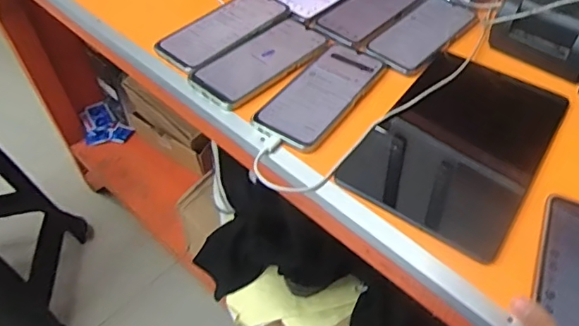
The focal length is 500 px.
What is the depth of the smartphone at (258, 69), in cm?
60.6
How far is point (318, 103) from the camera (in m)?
0.565
